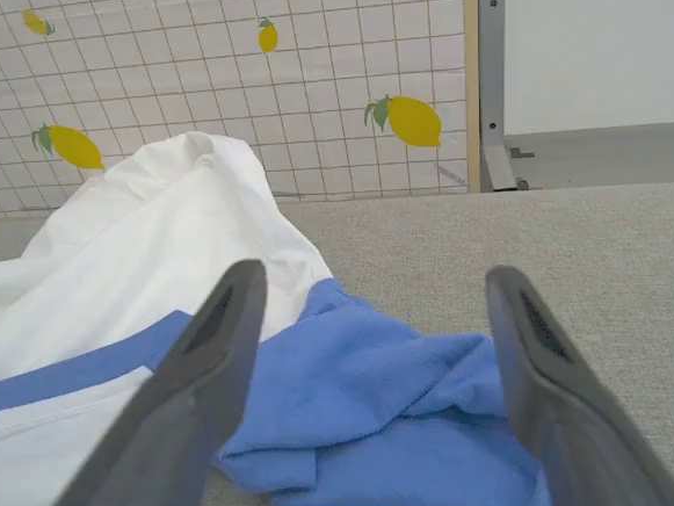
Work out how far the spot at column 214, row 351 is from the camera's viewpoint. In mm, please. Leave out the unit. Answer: 81
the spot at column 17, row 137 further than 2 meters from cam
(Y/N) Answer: N
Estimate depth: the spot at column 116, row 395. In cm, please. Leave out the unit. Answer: 27.4
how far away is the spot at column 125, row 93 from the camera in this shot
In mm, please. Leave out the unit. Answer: 933
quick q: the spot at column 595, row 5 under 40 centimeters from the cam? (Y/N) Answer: N
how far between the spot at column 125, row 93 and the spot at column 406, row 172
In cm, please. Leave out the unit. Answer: 48.0
